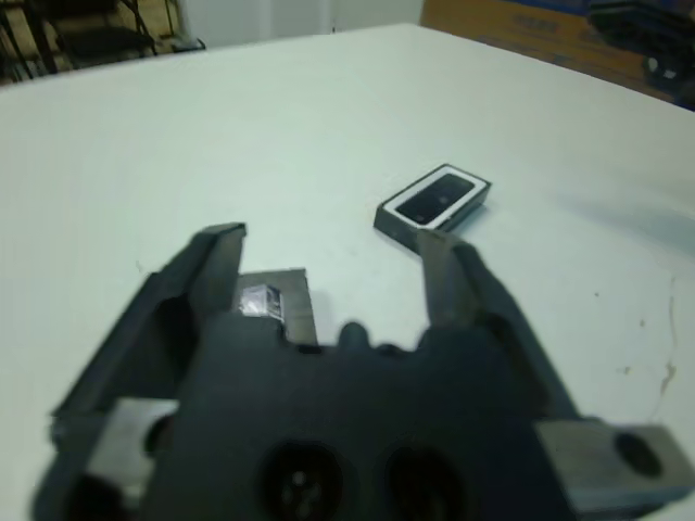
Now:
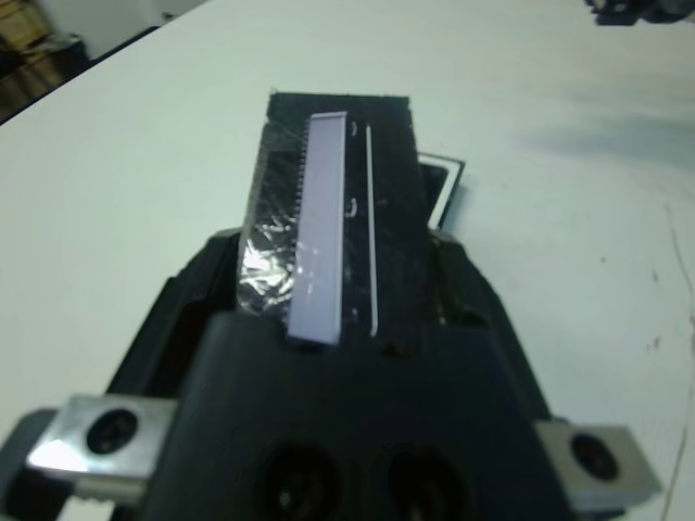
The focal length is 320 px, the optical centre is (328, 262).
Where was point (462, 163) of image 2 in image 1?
[488, 183]
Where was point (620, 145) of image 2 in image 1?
[641, 222]
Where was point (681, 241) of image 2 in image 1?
[677, 305]
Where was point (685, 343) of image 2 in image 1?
[657, 382]
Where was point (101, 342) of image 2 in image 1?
[135, 216]
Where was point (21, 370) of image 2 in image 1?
[61, 214]
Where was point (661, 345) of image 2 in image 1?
[631, 375]
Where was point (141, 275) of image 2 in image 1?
[188, 184]
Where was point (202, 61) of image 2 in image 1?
[299, 69]
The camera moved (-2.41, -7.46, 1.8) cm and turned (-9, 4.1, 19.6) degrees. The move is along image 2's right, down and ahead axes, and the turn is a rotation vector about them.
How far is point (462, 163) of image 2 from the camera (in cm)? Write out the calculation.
In image 1: (488, 183)
Lens distortion: small
Corrected for the turn = (488, 183) rotated by (9, -4.1, -19.6) degrees = (425, 83)
Shift in y = 83 - 163 = -80 px
Pixels from centre = 83 - 262 = -179 px
Depth = (focal length * move down - pixels from centre * move ahead) / shift = (320 * (-7.46) - (-179) * 1.8) / (-80) = (-2387.2 - (-322.2)) / (-80) = -2065 / (-80) = 25.8 cm
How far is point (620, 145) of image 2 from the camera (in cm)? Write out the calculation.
In image 1: (641, 222)
Lens distortion: small
Corrected for the turn = (641, 222) rotated by (9, -4.1, -19.6) degrees = (576, 75)
Shift in y = 75 - 145 = -70 px
Pixels from centre = 75 - 262 = -187 px
Depth = (focal length * move down - pixels from centre * move ahead) / shift = (320 * (-7.46) - (-187) * 1.8) / (-70) = (-2387.2 - (-336.6)) / (-70) = -2050.6 / (-70) = 29.3 cm
